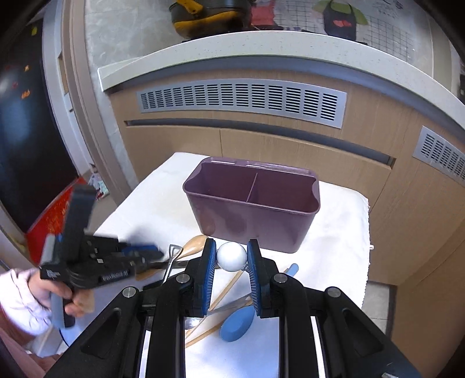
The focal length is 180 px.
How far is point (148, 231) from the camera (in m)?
0.326
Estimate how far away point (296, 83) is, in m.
0.282
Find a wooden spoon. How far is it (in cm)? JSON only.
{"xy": [194, 244], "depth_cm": 29.4}
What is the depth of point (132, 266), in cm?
17.3
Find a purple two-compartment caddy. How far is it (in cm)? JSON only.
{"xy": [253, 203], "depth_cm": 21.8}
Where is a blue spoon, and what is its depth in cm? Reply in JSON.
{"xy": [237, 323], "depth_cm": 19.1}
